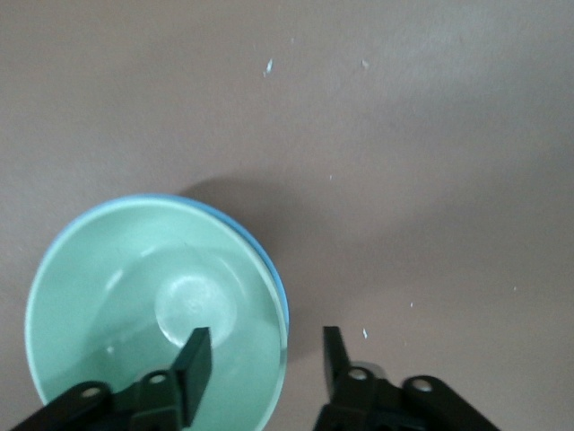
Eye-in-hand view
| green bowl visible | yes |
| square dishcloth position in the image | not visible |
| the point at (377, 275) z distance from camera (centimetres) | 23.7 |
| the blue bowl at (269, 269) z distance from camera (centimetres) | 17.2 |
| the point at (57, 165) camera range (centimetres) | 22.7 |
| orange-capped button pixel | not in frame |
